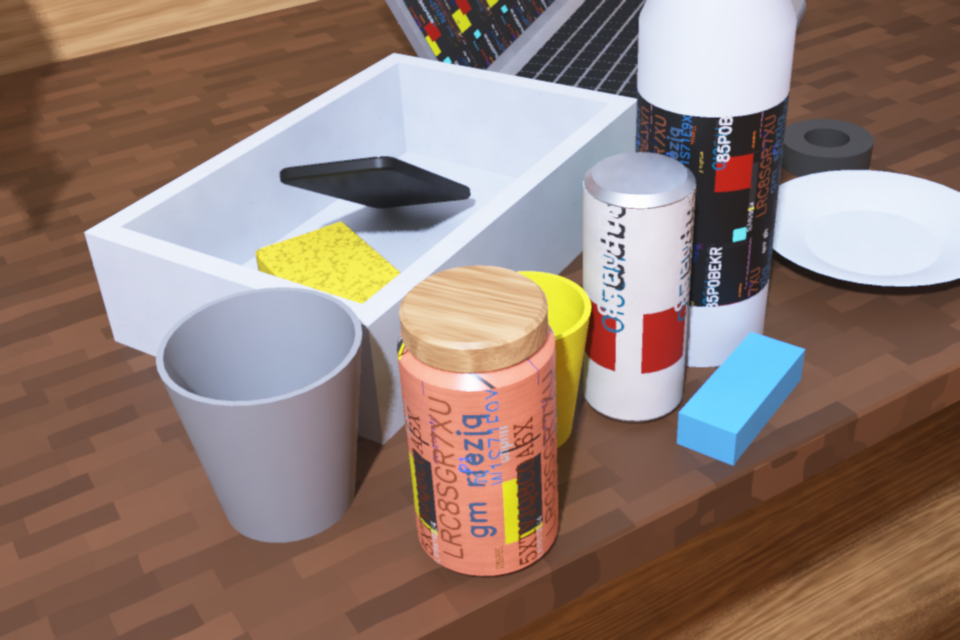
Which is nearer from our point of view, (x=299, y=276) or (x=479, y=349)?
(x=479, y=349)

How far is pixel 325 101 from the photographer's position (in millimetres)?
779

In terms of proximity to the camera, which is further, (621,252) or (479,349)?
(621,252)

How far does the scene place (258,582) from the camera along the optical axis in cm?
51.6

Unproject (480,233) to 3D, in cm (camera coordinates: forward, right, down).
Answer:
(62.0, 0.0, -4.7)

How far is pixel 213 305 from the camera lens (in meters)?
0.539

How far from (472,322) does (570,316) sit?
0.134 meters

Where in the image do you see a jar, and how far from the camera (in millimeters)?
[480, 418], 454 millimeters

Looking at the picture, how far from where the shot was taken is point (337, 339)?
54.2cm

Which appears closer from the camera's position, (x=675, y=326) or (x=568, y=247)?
(x=675, y=326)

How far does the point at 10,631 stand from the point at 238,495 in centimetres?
11.3

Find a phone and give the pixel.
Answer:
(375, 182)

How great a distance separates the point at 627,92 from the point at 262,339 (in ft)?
1.541

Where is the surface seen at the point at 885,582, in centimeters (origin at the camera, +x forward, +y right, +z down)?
(138.5, 49.4, 32.0)

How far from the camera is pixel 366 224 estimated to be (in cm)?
78.1

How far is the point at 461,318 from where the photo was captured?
0.453 m

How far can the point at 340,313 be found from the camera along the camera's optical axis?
53.3 centimetres

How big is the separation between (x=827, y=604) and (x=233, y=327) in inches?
40.54

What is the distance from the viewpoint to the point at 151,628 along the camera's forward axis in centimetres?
49.7
